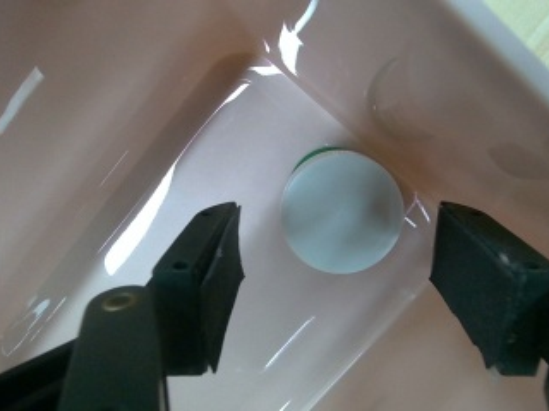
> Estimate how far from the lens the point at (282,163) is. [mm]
approximately 173 mm
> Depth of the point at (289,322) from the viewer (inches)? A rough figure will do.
approximately 7 in
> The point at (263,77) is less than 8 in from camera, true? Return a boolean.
true
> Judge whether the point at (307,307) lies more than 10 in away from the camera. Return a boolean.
false
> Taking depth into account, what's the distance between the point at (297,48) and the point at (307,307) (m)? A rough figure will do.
approximately 0.12 m
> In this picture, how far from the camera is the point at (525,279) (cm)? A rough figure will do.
approximately 7 cm
